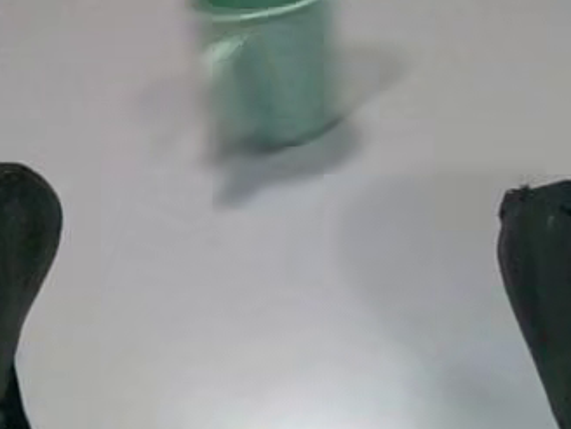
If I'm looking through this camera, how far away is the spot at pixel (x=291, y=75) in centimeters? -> 35.1
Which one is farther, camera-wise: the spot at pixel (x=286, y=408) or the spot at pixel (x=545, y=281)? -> spot at pixel (x=286, y=408)
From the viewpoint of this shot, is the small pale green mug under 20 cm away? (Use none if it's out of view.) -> no
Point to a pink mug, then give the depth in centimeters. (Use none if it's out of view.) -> none
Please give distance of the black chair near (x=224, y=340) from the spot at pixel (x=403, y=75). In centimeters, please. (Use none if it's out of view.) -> none
